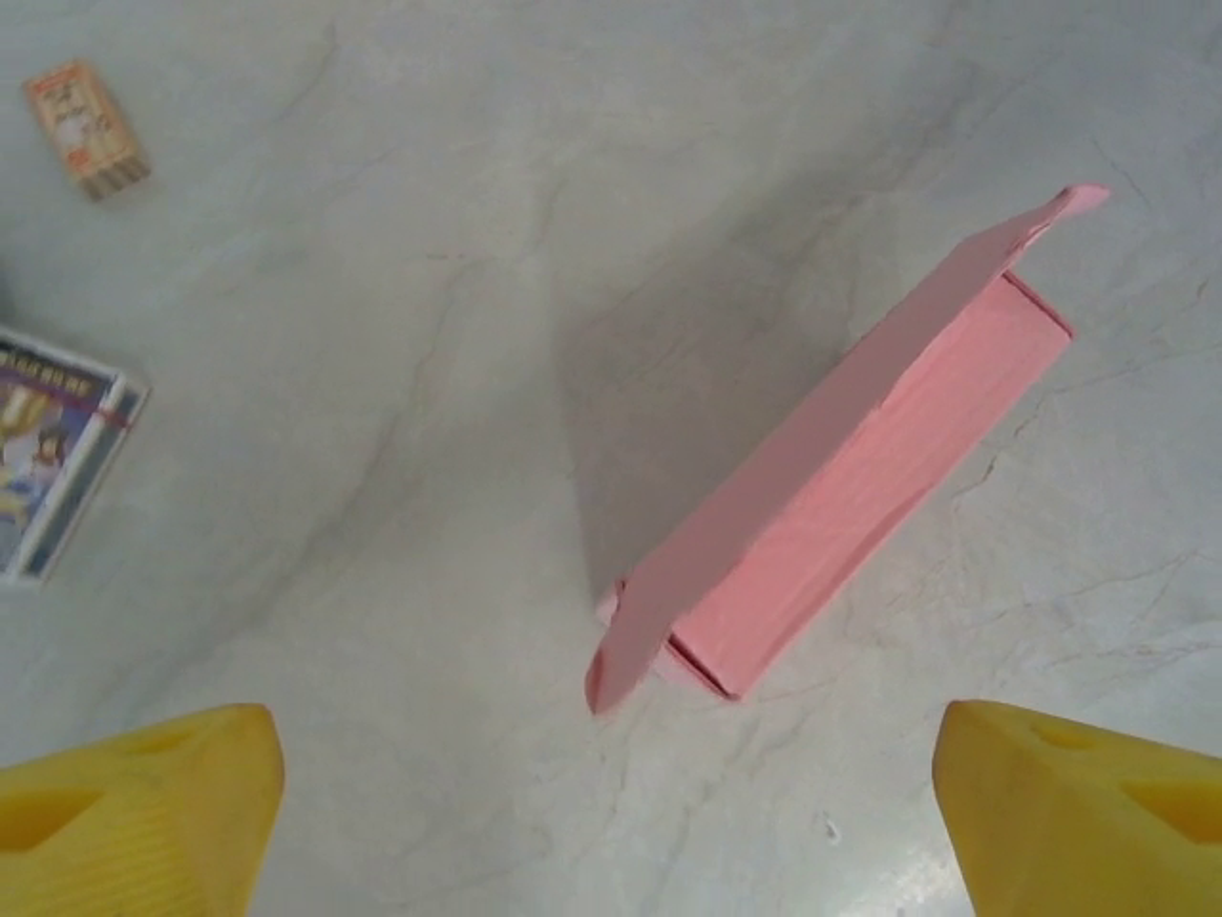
Compute the norm of the vector from the tiny tan tag at [86, 130] to the small printed card at [48, 444].
approximately 14.5 cm
how long the tiny tan tag in real life
approximately 6.3 cm
Before I do anything, I need to know how wide the tiny tan tag is.
approximately 3.3 cm
